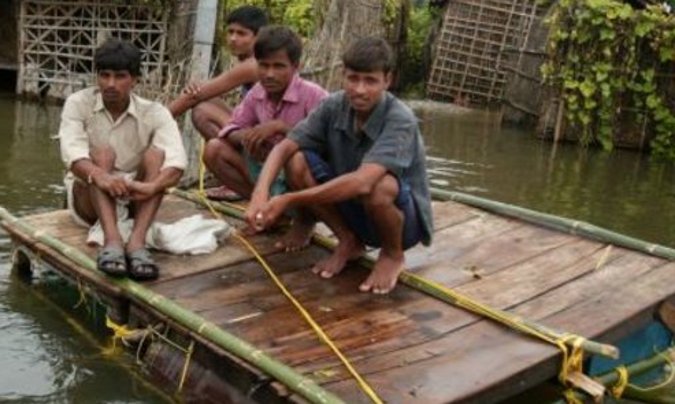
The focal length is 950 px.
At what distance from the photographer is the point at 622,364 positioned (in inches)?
171

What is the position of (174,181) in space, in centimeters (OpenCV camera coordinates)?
(-80, -10, 458)

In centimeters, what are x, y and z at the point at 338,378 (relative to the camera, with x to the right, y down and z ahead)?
(0, 62, 335)

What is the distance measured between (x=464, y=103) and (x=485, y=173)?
23.5 feet

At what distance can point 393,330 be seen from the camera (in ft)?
12.6

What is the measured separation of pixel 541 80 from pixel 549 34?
120cm

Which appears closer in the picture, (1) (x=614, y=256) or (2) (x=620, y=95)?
(1) (x=614, y=256)

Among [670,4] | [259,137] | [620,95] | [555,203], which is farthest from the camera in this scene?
[670,4]

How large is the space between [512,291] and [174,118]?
6.77ft

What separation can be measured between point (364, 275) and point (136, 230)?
111 centimetres

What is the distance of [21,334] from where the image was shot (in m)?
4.50

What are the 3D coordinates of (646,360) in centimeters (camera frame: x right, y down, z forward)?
(128, 66, 411)

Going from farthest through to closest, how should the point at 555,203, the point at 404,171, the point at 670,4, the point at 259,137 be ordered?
1. the point at 670,4
2. the point at 555,203
3. the point at 259,137
4. the point at 404,171

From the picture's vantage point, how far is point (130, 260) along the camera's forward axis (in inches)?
167

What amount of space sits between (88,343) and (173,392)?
0.79 metres

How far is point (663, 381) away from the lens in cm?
458

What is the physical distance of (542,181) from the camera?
9.98 m

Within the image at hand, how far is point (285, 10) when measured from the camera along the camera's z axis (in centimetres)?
1777

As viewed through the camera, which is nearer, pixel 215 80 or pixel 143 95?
pixel 215 80

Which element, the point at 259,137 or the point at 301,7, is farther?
the point at 301,7

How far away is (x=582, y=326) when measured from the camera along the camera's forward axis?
3888mm

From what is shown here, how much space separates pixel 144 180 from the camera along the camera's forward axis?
4693 millimetres

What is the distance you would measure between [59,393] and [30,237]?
43.9 inches
